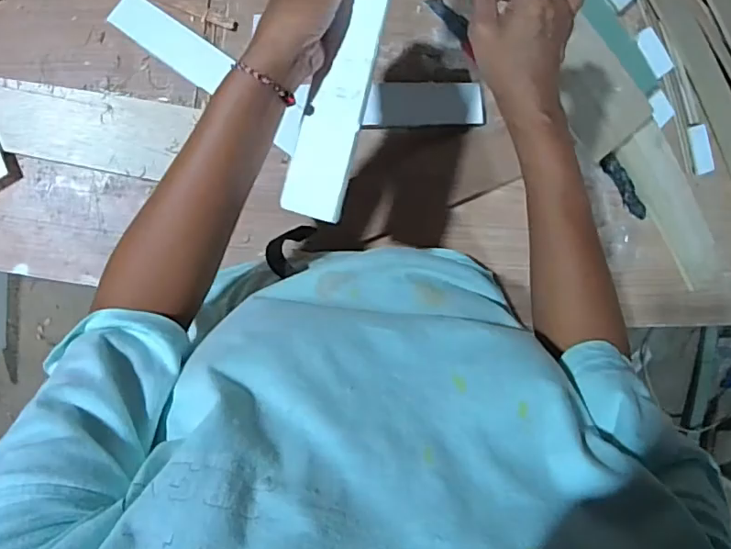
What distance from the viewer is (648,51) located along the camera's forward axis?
62.6 cm

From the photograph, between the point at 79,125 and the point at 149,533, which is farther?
the point at 79,125

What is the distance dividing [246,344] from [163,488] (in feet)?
0.307

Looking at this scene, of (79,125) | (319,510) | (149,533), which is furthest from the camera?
(79,125)

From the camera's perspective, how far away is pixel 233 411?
9.27 inches

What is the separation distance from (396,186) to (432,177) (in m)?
0.040

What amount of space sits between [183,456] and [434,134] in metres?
0.467

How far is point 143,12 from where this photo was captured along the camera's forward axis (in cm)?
53.4

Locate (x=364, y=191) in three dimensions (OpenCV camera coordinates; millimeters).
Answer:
(-1, -85, 581)

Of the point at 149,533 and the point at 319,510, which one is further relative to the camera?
the point at 319,510

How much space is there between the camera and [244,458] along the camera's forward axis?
223mm

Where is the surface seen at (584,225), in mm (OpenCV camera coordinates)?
(153, -29, 371)

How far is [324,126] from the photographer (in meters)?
0.370

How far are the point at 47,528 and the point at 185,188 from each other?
0.722 ft

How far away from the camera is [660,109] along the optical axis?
63.3 centimetres

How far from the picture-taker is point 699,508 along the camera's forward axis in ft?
0.758

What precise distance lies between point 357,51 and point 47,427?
0.295m

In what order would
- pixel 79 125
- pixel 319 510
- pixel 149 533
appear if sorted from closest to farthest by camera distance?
pixel 149 533
pixel 319 510
pixel 79 125

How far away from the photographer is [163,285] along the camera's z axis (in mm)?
338

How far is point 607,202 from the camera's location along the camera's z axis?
631mm

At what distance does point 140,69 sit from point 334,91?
0.976 ft

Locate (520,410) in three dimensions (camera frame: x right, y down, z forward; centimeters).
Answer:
(8.2, 7.2, 28.4)
